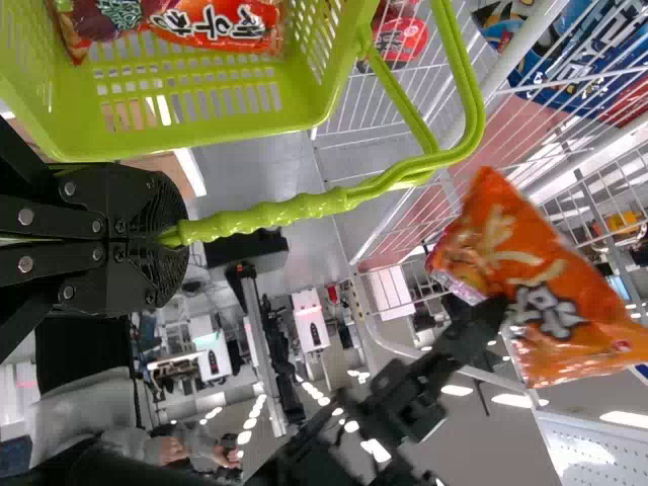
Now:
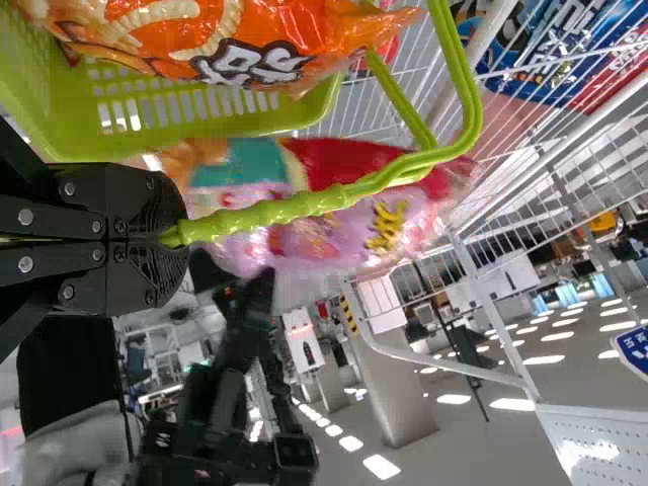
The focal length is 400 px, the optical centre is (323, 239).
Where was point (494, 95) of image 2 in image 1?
[525, 103]
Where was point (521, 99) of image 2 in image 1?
[553, 108]
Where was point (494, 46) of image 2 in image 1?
[529, 53]
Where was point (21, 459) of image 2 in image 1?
[36, 416]
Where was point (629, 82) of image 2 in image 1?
out of view
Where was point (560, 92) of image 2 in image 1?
[593, 104]
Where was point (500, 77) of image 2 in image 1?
[531, 84]
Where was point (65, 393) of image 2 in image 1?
[79, 356]
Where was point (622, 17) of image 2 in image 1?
out of view
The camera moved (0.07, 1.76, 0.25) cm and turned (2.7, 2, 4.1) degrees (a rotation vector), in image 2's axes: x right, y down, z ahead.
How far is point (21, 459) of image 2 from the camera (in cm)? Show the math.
Match in image 1: (36, 416)
Lens distortion: small
With the camera's turn undone = (36, 416) rotated by (-2.7, -2, -4.1) degrees = (22, 466)
Shift in y = 466 - 459 = 7 px, too small to triangulate
Estimated depth ≈ 126.2 cm
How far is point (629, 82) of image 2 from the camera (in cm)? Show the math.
Match in image 1: out of view, so can't triangulate
Estimated depth ≈ 40.8 cm
